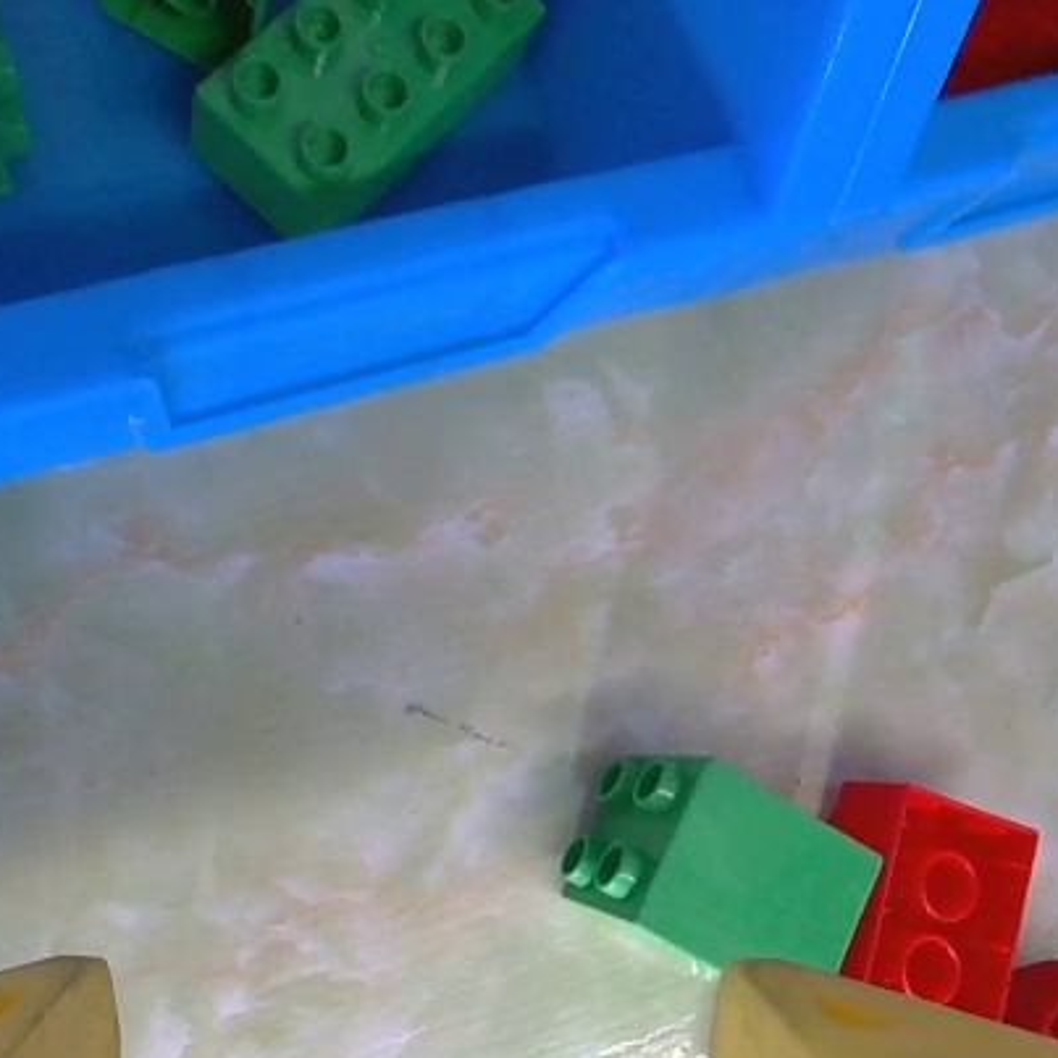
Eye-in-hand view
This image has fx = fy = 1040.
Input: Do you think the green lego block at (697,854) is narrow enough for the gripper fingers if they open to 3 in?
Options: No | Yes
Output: Yes
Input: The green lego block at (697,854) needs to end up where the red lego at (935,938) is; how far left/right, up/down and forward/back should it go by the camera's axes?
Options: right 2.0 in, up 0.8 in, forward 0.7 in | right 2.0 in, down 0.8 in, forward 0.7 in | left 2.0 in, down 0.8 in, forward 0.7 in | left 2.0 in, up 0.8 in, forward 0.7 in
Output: right 2.0 in, down 0.8 in, forward 0.7 in
